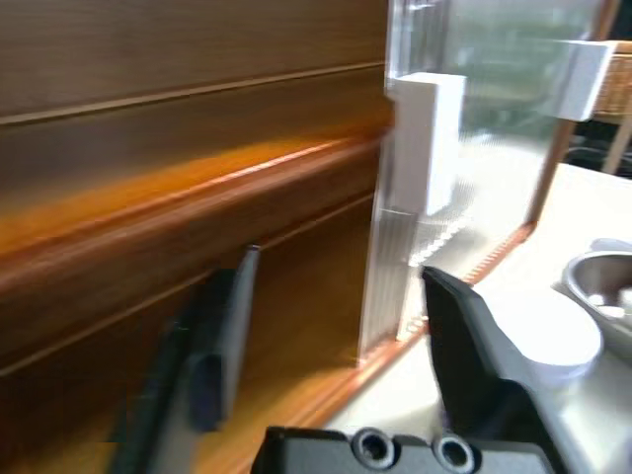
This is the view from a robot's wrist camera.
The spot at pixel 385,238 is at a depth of 19 cm.
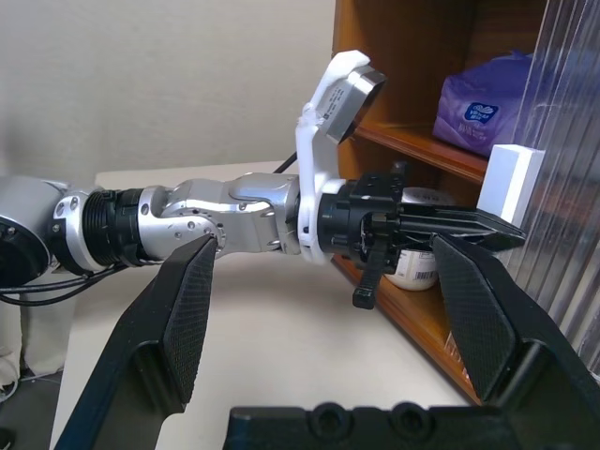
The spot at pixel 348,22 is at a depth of 33 cm.
